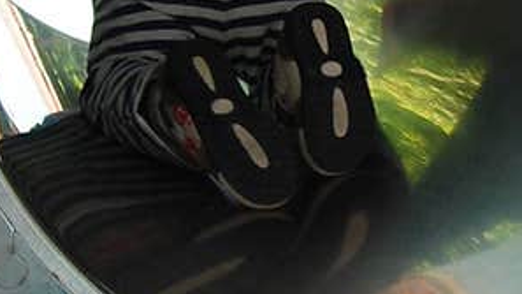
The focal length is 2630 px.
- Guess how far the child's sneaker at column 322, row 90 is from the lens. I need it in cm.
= 228.5
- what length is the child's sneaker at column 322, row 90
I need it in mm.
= 151
